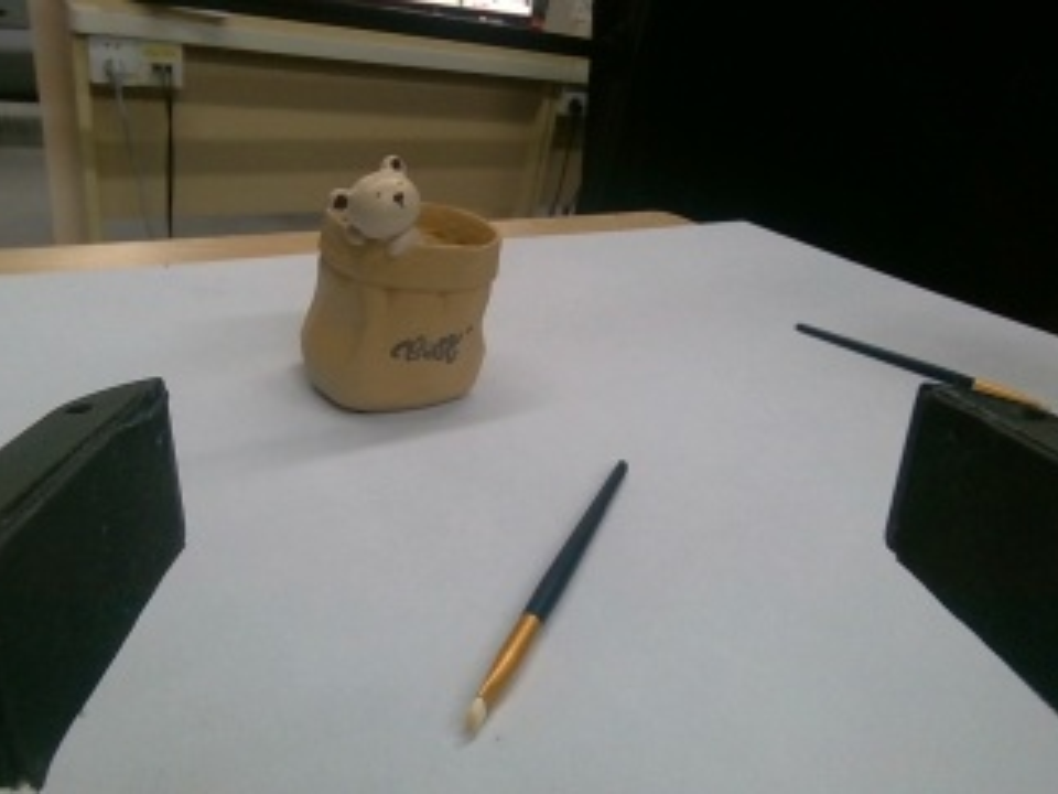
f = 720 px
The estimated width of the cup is 7 centimeters.
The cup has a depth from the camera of 29 centimeters.
